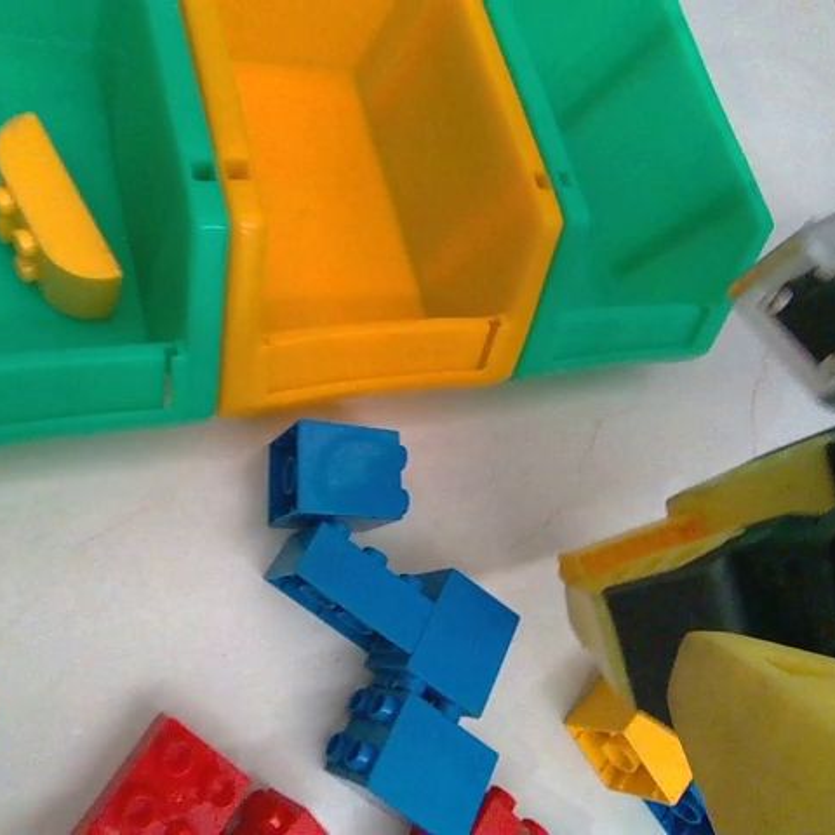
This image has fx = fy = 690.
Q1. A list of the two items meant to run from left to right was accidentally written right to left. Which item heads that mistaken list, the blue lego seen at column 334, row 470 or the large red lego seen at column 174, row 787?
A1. the blue lego

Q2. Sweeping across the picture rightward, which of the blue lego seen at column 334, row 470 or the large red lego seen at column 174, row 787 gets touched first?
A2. the large red lego

